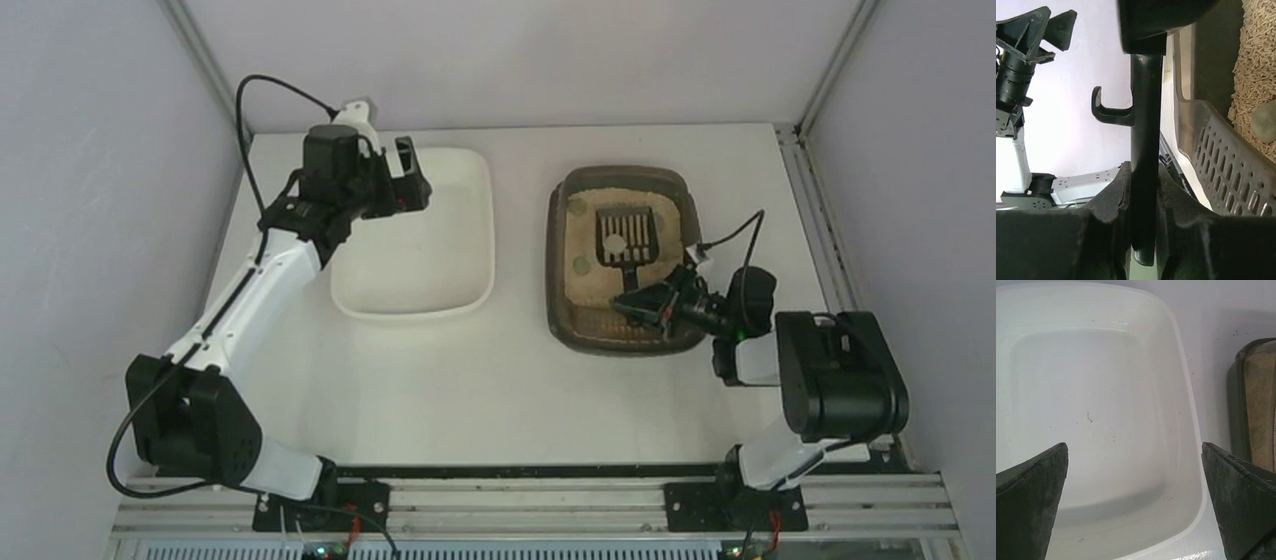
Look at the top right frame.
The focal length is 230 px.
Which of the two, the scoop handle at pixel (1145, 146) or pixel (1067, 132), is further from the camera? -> Pixel (1067, 132).
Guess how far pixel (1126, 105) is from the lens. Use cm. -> 89.6 centimetres.
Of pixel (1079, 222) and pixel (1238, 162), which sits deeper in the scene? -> Pixel (1238, 162).
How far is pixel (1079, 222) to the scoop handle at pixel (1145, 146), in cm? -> 6.3 centimetres.
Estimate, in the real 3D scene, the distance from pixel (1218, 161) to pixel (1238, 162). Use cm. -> 2.5 centimetres.
